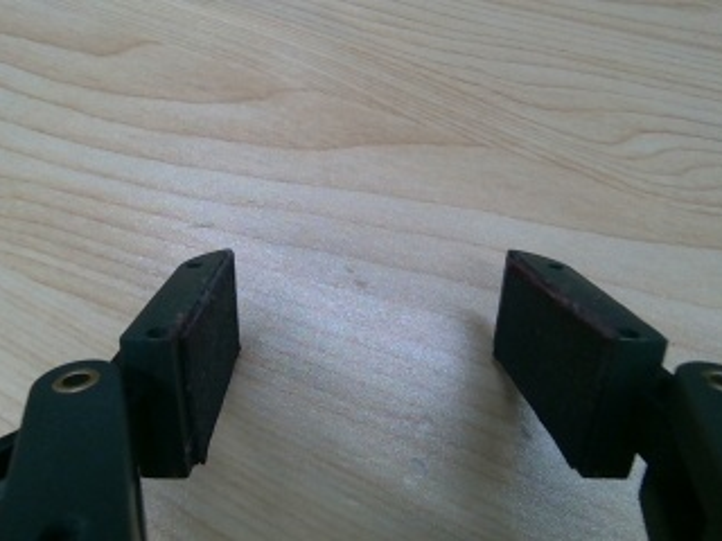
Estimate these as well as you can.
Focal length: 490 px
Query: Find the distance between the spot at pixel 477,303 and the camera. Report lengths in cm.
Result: 11.3 centimetres
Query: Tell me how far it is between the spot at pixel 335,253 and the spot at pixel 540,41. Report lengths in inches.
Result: 4.1 inches
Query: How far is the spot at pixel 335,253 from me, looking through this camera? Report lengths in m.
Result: 0.117 metres
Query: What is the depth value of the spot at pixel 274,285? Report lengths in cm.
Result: 11.2 centimetres
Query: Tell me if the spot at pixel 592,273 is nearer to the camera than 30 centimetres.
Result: yep
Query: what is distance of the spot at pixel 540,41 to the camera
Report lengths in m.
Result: 0.161 metres
